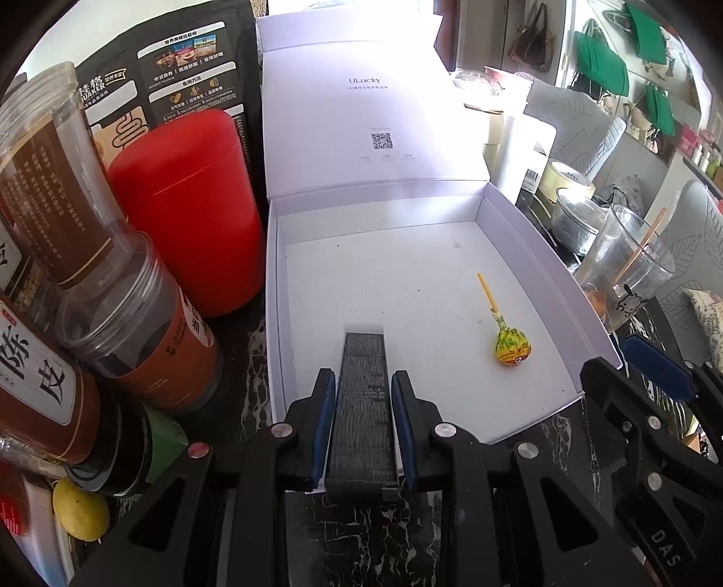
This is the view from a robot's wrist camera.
the spot at pixel (x=575, y=406)/the spot at pixel (x=262, y=144) closer to camera - The spot at pixel (x=575, y=406).
depth order the spot at pixel (x=512, y=183) vs the spot at pixel (x=290, y=83) - farther - The spot at pixel (x=512, y=183).
distance from camera to the spot at pixel (x=571, y=294) - 6.8 inches.
